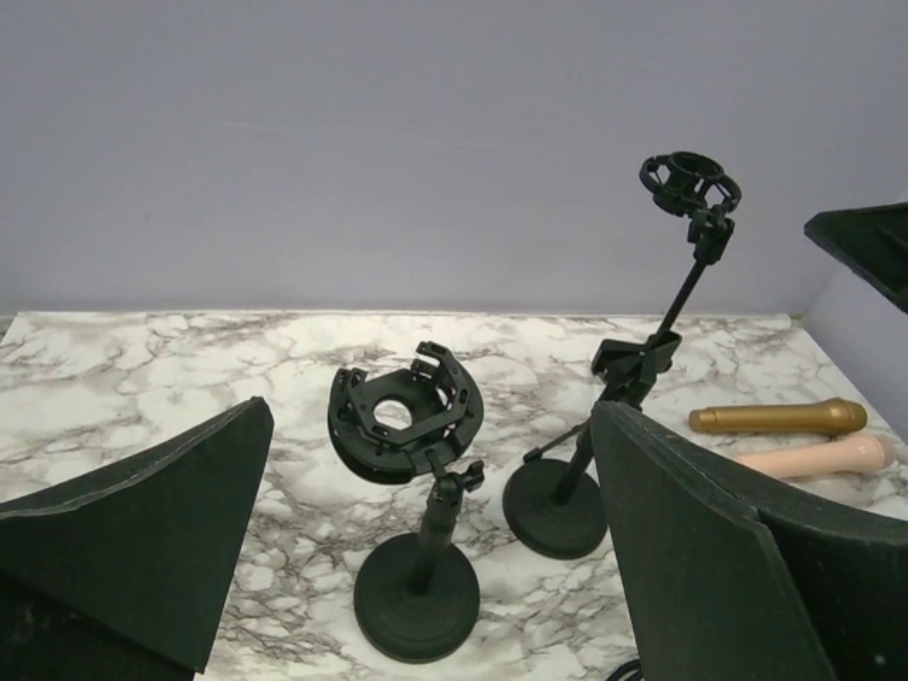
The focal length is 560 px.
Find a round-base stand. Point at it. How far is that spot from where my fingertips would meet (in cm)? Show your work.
Where the fingertips would meet: at (433, 417), depth ≈ 14.9 cm
Round-base stand: at (565, 531), depth ≈ 54.3 cm
Forward = object depth − fingertip depth = 54.3 − 14.9 = 39.4 cm
Right of the fingertips ≈ 11.2 cm
Down from the fingertips ≈ 16.1 cm
Distance = √(forward² + right² + down²) = √(39.4² + 11.2² + 16.1²) = 44.0 cm
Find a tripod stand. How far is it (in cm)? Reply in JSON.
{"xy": [554, 502], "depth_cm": 56.0}
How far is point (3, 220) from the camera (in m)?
0.58
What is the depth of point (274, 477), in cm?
54.6
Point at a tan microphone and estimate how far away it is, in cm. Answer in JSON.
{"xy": [830, 417], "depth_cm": 69.0}
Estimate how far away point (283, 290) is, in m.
0.71
